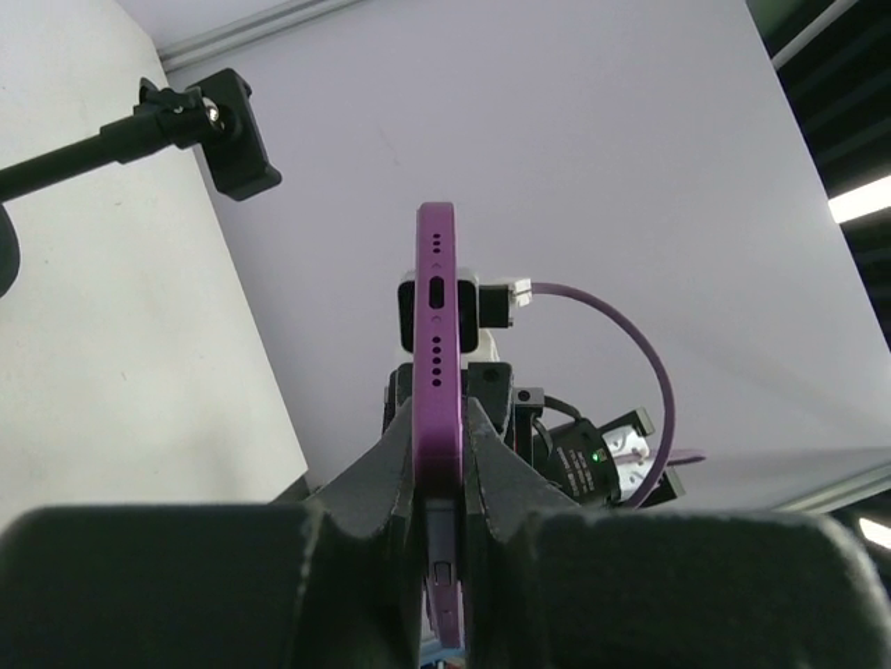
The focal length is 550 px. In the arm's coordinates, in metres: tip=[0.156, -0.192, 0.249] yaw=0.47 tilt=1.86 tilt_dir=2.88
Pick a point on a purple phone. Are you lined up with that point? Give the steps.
Purple phone: pixel (437, 425)
Spot straight below the gripper: left of the picture
Error right in the picture: about -0.003 m
Error up in the picture: about -0.054 m
Picture right, in the arm's axes = (cos(yaw), sin(yaw)) = (cos(0.47), sin(0.47)) = (0.892, 0.453)
Picture up, in the arm's axes = (-sin(yaw), cos(yaw)) = (-0.453, 0.892)
Move = error right * picture right + error up * picture up = -0.003 * (0.892, 0.453) + (-0.054) * (-0.453, 0.892) = (0.022, -0.050) m
New position = tip + move = (0.156, -0.192) + (0.022, -0.050) = (0.178, -0.242) m
Length of the move = sqrt(0.022^2 + (-0.050)^2) = 0.055 m
Lined up (within 0.02 m)? 0.055 >= 0.02, so no
